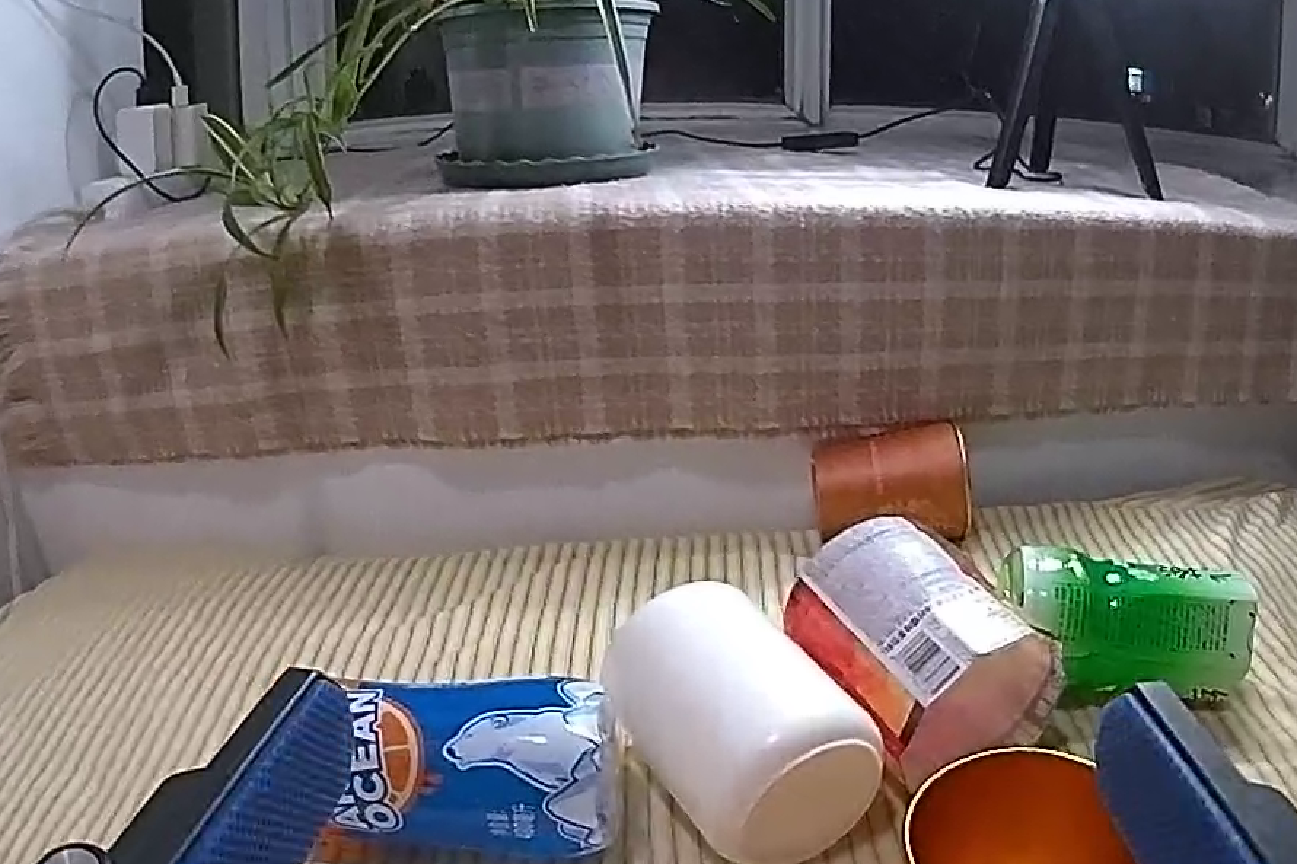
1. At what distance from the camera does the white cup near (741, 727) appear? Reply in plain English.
Around 28.2 centimeters.
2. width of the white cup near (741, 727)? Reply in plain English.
Probably around 6.7 centimeters.
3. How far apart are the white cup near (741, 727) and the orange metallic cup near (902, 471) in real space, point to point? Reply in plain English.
It's about 23.9 centimeters.
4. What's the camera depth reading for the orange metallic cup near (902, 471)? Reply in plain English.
It's 48.8 centimeters away.
